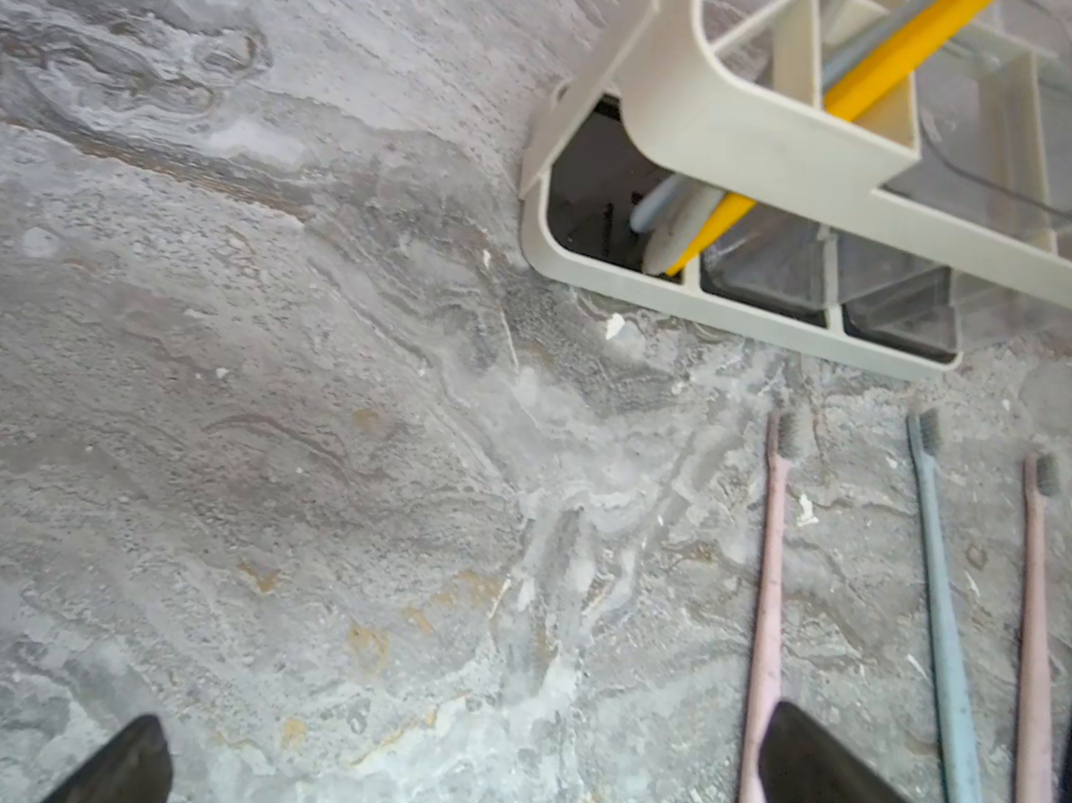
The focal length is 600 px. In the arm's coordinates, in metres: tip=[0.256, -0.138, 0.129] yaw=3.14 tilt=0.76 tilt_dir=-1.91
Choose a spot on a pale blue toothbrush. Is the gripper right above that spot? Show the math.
Pale blue toothbrush: pixel (956, 730)
Going straight down, the gripper lands at: (361, 635)
Error right in the picture ≈ 0.259 m
Error up in the picture ≈ -0.047 m
Picture right, in the arm's axes = (cos(yaw), sin(yaw)) = (cos(3.14), sin(3.14)) = (-1.000, 0.002)
Picture up, in the arm's axes = (-sin(yaw), cos(yaw)) = (-0.002, -1.000)
Move = error right × picture right + error up × picture up = 0.259 × (-1.000, 0.002) + (-0.047) × (-0.002, -1.000) = (-0.259, 0.048) m
New position = tip + move = (0.256, -0.138) + (-0.259, 0.048) = (-0.003, -0.090) m
Distance to move = √((-0.259)² + 0.048²) = 0.263 m
Lined up (within 0.02 m)? 0.263 ≥ 0.02, so no
